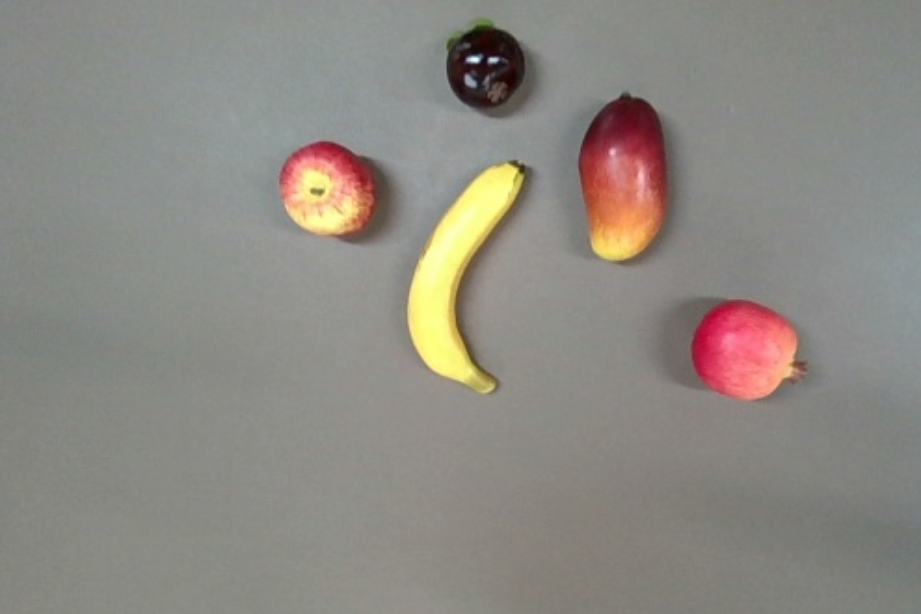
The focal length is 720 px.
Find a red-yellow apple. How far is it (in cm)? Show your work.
Location: (326, 183)
Opposite edges: (280, 188), (374, 188)
Apparent span = 374 − 280 = 94 px
Physical span ≈ 7.2 cm
Distance from the camera = focal length × physical span ÷ apparent span = 720 × 7.2 ÷ 94 = 55.1 cm
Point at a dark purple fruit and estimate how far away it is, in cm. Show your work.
Location: (486, 64)
Opposite edges: (453, 88), (517, 43)
Apparent span = √((517 − 453)² + (88 − 43)²) = 78 px
Physical span ≈ 5.9 cm
Distance from the camera = focal length × physical span ÷ apparent span = 720 × 5.9 ÷ 78 = 54.5 cm
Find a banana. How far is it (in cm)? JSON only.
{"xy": [466, 226], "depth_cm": 57.9}
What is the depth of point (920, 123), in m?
0.553
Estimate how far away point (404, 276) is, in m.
0.624
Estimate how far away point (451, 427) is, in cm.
64.2
